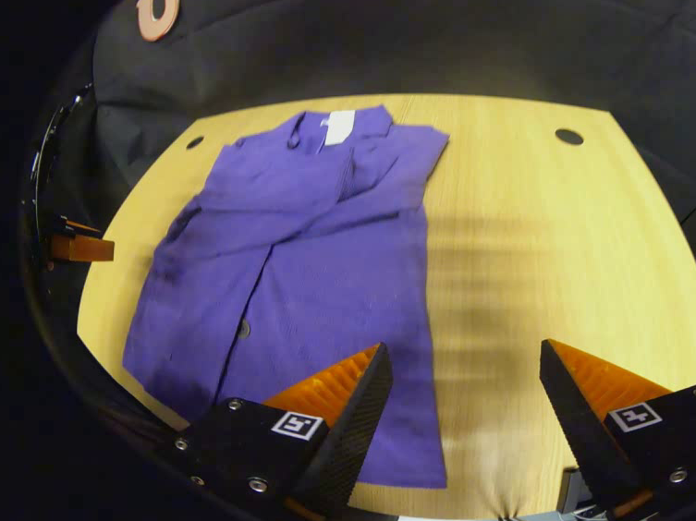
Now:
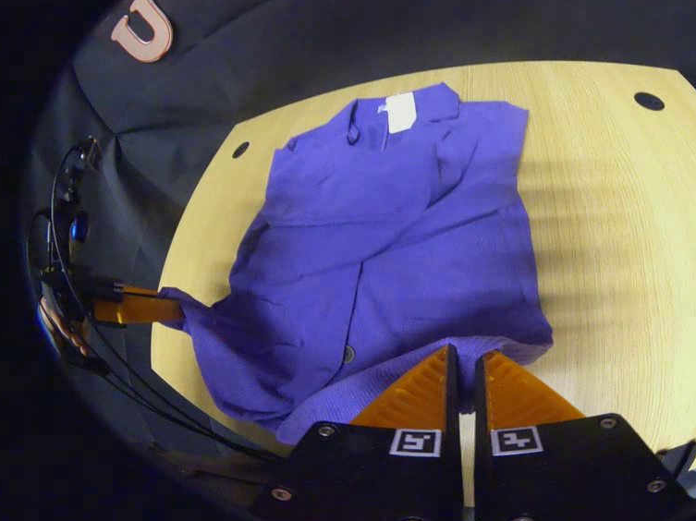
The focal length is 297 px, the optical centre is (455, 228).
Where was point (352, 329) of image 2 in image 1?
[250, 305]
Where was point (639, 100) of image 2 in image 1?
[559, 135]
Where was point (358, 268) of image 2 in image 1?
[267, 250]
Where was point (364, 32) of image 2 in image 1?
[327, 50]
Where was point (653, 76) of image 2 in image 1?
[580, 115]
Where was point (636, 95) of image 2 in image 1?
[557, 131]
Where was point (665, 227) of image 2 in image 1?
[563, 243]
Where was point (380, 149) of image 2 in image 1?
[313, 155]
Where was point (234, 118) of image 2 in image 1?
[197, 113]
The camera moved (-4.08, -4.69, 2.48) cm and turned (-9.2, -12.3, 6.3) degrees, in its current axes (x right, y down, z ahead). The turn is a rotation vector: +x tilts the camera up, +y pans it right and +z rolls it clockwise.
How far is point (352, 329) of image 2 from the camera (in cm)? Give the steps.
Match in image 1: (250, 305)
Lens distortion: too large to triangulate
Depth by eye ≈ 26.5 cm
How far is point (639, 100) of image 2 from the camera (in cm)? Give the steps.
Match in image 1: (559, 135)
Lens distortion: too large to triangulate
Depth by eye ≈ 37.5 cm
